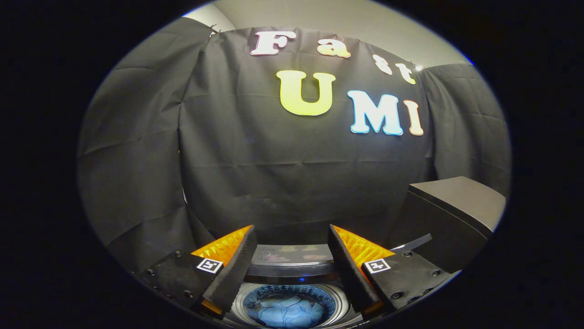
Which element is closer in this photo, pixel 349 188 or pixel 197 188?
pixel 197 188

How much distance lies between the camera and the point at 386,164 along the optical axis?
77.9 centimetres

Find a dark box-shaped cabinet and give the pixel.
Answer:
(452, 214)

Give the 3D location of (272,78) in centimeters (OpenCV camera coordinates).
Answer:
(-11.9, -55.9, 64.1)

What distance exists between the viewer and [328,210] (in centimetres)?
79.8

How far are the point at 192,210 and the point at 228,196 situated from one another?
223 millimetres

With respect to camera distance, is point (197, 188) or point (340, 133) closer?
point (197, 188)

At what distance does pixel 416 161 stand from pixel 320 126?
2.463 feet

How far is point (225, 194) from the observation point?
0.655 meters

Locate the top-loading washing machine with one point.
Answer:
[292, 274]

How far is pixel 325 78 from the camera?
67.9 centimetres

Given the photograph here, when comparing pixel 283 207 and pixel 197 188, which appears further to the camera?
pixel 283 207

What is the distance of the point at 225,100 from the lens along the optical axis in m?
0.573

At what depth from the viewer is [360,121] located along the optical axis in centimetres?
73.3

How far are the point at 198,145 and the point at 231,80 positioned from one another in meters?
0.400

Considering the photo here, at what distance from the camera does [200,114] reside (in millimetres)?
530

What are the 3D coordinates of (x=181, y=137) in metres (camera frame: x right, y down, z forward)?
(-0.502, -0.166, 0.504)

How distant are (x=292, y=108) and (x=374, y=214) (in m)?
0.886

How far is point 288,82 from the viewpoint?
2.170ft
